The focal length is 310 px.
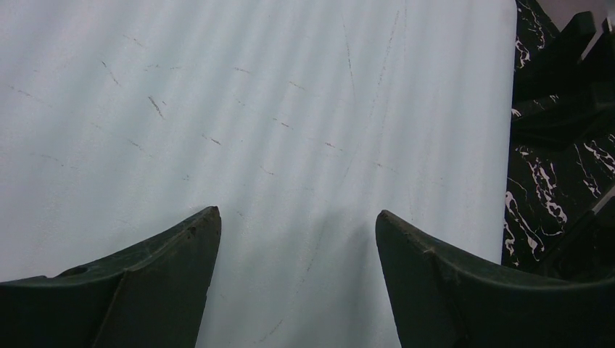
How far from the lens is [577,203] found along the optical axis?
20.08 inches

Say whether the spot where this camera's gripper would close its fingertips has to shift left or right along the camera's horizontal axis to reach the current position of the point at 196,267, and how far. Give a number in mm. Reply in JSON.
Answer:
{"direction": "left", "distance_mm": 37}

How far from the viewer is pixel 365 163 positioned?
18.6cm

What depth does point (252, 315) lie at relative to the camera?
0.153 meters

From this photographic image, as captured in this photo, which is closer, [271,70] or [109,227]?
[109,227]

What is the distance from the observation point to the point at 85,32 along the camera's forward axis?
0.497 feet

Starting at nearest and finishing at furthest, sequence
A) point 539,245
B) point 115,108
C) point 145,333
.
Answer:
point 145,333 → point 115,108 → point 539,245

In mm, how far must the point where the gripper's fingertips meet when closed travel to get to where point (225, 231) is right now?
38

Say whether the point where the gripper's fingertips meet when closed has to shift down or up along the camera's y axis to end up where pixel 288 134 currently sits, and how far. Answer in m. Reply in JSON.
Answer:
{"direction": "up", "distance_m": 0.042}

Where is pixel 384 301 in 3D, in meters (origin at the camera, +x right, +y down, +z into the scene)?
(0.045, 0.067, 0.170)

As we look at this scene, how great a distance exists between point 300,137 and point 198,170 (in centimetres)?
5.9

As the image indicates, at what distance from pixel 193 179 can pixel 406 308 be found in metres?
0.113

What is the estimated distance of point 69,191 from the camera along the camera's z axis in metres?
0.130

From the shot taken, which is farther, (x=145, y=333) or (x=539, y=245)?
(x=539, y=245)

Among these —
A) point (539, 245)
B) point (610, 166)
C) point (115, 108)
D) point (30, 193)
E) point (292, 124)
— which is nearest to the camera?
point (30, 193)

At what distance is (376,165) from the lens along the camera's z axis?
0.187 meters

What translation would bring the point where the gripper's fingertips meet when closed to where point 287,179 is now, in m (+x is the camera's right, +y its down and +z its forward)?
(-0.006, -0.016, 0.025)

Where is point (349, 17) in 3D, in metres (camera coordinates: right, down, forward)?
(0.031, -0.103, 0.201)

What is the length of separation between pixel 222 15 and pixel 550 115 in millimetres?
285

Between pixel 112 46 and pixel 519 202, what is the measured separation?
0.556 meters

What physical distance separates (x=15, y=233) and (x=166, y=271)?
0.084 meters

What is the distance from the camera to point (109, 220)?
0.445 ft

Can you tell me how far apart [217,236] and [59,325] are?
0.295 ft

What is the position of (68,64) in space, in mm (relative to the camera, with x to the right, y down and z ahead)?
(-111, -53, 147)

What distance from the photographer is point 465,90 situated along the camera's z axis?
21.8cm

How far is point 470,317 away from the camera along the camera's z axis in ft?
0.219

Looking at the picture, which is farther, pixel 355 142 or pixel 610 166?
pixel 610 166
